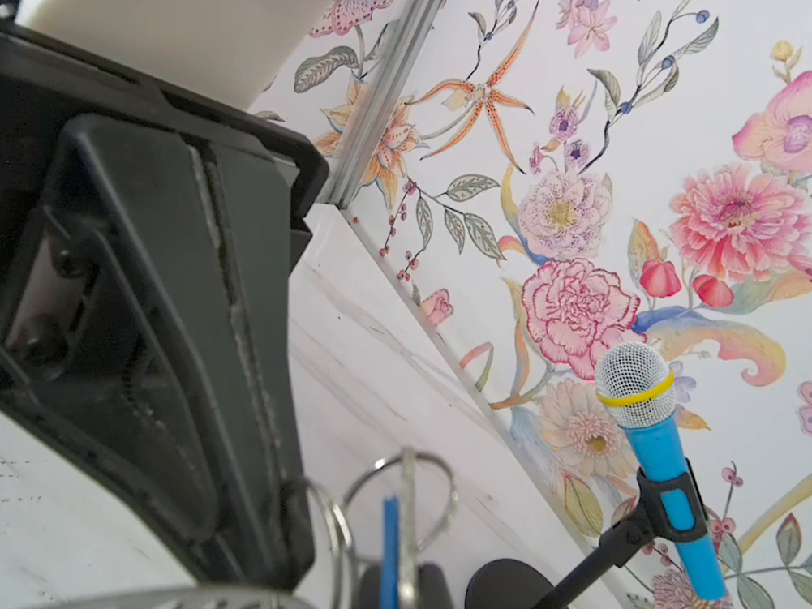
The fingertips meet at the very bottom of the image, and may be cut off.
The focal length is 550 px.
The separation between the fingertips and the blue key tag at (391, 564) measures 17 mm.
